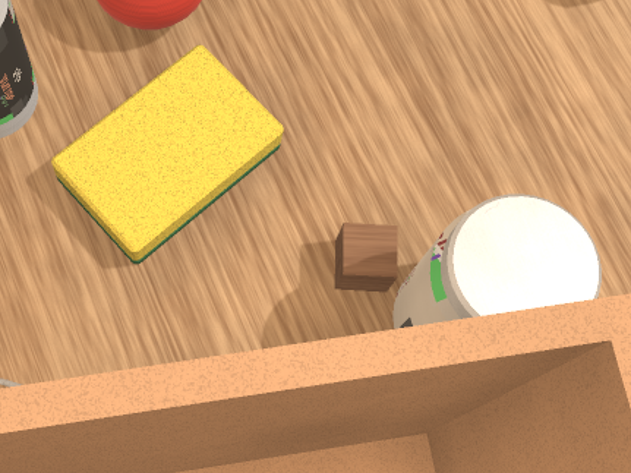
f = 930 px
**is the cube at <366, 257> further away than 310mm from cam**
yes

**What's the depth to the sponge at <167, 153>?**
495mm

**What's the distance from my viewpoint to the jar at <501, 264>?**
411mm

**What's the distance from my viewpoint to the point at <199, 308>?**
494mm

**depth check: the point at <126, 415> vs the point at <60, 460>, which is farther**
the point at <60, 460>

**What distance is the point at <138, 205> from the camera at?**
483mm

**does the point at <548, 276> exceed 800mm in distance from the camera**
no

